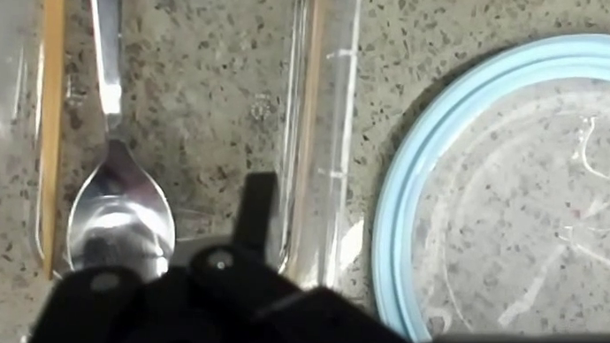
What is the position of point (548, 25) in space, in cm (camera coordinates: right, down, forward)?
(10.9, -6.6, 28.3)

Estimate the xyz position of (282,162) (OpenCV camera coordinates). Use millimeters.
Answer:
(-9, -4, 276)

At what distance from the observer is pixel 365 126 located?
27.8 cm

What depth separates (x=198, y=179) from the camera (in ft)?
0.895

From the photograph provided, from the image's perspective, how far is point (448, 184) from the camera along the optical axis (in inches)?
11.15

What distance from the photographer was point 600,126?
0.944 ft

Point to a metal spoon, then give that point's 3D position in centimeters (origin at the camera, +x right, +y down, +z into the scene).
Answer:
[121,214], at (-6.9, 1.6, 25.1)

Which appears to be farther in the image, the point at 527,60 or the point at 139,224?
the point at 527,60

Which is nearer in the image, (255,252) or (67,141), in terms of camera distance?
(255,252)

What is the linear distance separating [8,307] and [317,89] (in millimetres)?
152

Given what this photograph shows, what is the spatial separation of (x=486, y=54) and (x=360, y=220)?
0.303ft

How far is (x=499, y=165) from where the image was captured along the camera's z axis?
0.934ft

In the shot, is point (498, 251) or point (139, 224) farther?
point (498, 251)

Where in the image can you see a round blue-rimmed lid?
[400,205]

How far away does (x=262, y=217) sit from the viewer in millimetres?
134

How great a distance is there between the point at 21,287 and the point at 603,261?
0.822 feet

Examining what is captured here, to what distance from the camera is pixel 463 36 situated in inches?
11.00

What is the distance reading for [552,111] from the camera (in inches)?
11.22

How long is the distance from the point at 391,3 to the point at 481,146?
0.243ft
